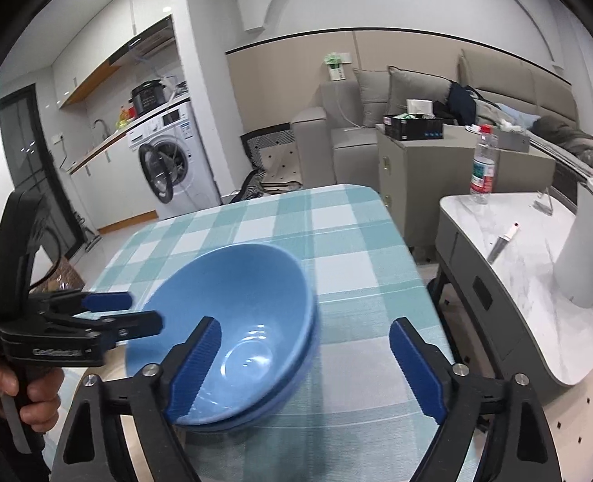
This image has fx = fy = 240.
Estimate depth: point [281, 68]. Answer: Roughly 5.2 ft.
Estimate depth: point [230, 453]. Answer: Roughly 0.5 ft.
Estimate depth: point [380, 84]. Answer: Roughly 4.3 ft.
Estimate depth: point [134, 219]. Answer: Roughly 6.5 ft.
